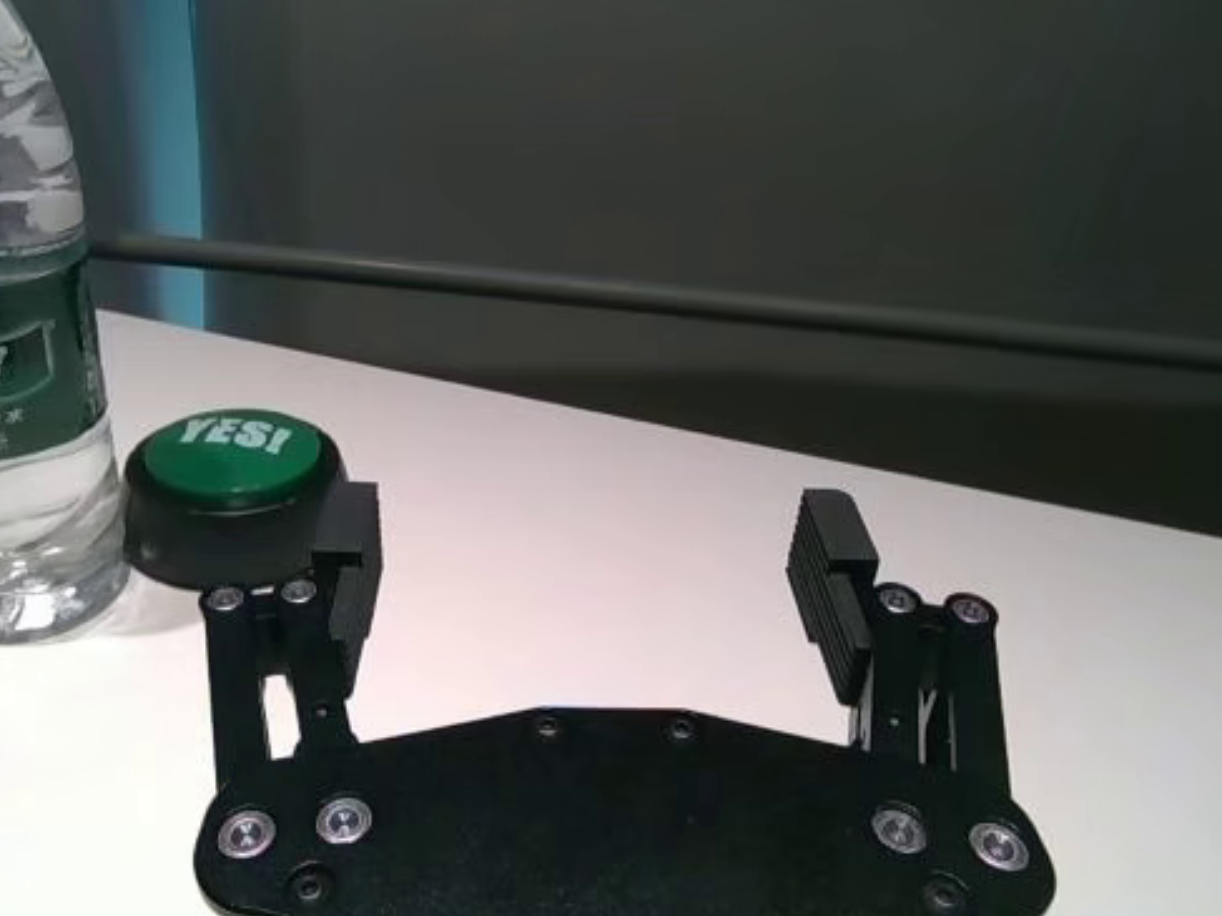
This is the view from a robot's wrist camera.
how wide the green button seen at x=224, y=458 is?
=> 5.9 cm
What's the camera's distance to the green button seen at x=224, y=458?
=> 33.9 cm
